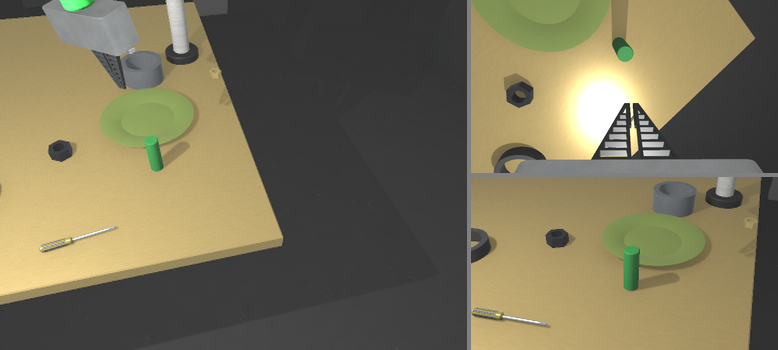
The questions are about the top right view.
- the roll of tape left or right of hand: Left.
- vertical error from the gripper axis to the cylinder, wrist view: 1.2 cm up.
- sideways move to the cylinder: 0.7 cm to the left.
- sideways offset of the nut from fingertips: 19.8 cm to the left.
